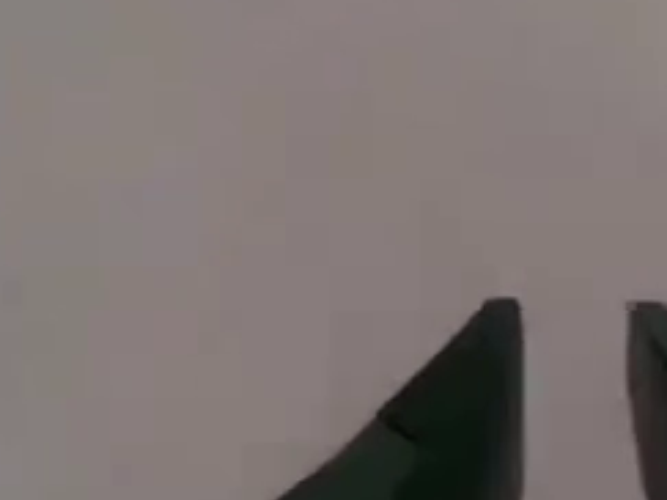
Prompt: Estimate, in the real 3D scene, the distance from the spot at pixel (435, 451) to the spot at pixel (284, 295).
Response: Roughly 7.3 cm

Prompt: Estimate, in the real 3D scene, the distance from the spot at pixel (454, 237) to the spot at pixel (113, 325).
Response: Roughly 5.2 cm

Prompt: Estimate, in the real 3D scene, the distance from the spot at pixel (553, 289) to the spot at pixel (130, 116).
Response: Roughly 7.3 cm

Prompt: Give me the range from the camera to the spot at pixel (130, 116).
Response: Roughly 15.0 cm

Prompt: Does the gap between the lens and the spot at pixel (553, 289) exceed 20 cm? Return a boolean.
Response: False

